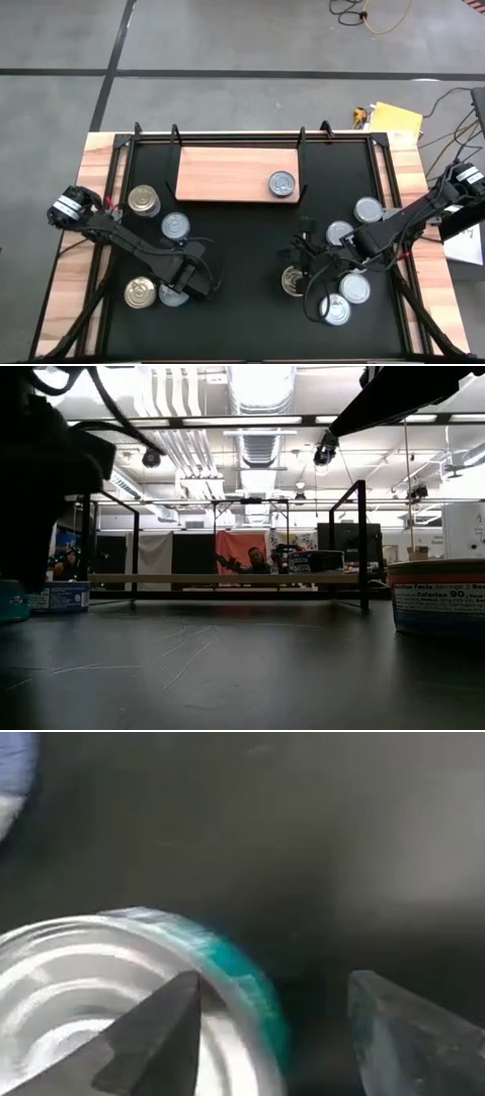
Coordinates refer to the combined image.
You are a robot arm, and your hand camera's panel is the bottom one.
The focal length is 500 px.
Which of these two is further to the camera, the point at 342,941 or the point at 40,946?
the point at 342,941

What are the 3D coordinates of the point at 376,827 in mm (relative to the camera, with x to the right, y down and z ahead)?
(35, -23, 131)

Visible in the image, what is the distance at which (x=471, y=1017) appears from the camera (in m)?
0.132

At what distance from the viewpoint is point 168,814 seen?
0.455ft

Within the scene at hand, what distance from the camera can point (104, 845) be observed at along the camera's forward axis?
0.142 m

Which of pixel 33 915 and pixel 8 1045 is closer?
pixel 8 1045

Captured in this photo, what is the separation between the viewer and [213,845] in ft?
0.452

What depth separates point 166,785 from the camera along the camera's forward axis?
13.8 cm

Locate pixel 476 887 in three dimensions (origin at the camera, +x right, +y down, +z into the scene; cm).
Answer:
(6.0, -0.7, 12.9)

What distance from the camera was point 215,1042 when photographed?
111 millimetres

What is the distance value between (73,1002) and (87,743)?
0.239ft

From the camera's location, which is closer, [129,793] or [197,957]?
[197,957]

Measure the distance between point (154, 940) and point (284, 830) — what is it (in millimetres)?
48

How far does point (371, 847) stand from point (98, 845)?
0.076m

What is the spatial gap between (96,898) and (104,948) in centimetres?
3.5

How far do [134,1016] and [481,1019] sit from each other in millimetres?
95

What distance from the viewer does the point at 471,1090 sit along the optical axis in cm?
6.3

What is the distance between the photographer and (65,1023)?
118 mm

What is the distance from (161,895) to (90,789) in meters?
0.036

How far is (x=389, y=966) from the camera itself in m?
0.134

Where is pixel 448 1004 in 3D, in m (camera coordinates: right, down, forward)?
(0.054, 0.023, 0.133)
